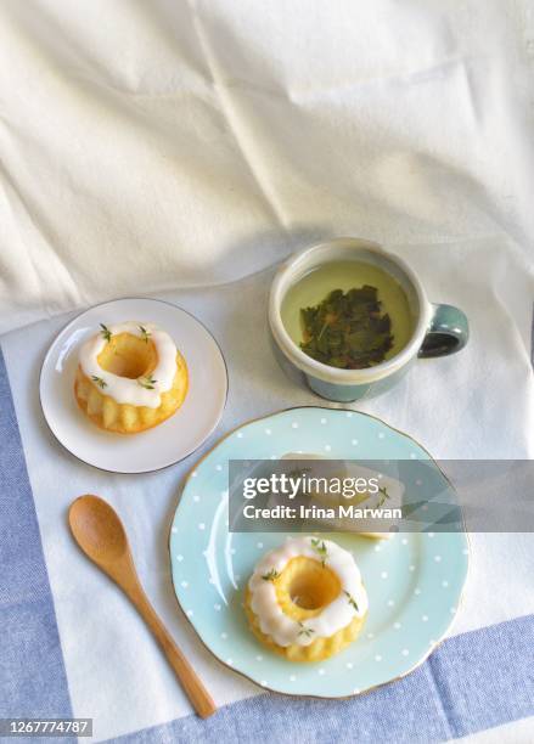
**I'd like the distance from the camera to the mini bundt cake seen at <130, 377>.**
897 millimetres

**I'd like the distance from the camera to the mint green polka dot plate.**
868 millimetres

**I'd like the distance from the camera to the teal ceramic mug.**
855 millimetres

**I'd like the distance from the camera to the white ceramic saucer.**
888 millimetres

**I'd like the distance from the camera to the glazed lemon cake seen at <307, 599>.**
864 millimetres

